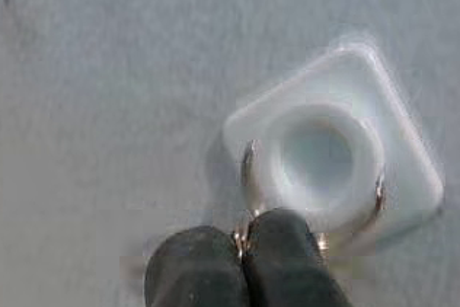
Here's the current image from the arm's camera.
### Give me the range from the camera to the square white plastic wall hook at pixel 329,134.
I'd estimate 126mm.

### how wide would u say the square white plastic wall hook at pixel 329,134 is
36mm

